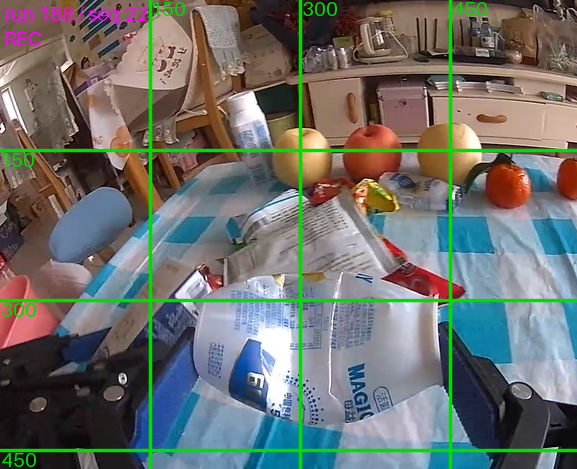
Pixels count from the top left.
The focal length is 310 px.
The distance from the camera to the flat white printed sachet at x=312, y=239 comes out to twenty-five centimetres.
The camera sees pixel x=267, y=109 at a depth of one hundred fifty-one centimetres.
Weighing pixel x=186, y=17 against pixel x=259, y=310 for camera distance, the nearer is pixel x=259, y=310.
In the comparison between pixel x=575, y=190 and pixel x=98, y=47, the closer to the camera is pixel x=575, y=190.
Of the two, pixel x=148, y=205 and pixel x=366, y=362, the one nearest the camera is pixel x=366, y=362.
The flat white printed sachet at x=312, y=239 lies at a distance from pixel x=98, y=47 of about two hundred sixty-seven centimetres.
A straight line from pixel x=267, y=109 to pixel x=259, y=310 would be one hundred fifty-six centimetres long.
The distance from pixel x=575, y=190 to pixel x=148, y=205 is one hundred sixty centimetres.
